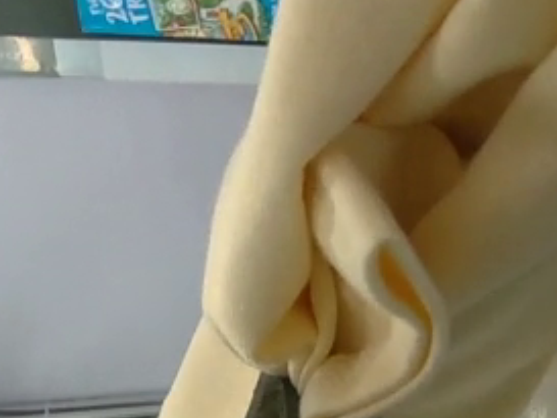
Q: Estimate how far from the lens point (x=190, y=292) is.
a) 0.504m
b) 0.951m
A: b
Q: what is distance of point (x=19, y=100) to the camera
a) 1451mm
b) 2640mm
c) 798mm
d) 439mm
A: c
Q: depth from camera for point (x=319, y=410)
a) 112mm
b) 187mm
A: a
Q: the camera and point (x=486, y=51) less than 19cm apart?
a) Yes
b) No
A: a
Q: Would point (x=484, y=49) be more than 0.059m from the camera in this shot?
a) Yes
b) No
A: a
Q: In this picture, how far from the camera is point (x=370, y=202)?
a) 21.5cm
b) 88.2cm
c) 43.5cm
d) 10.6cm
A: d
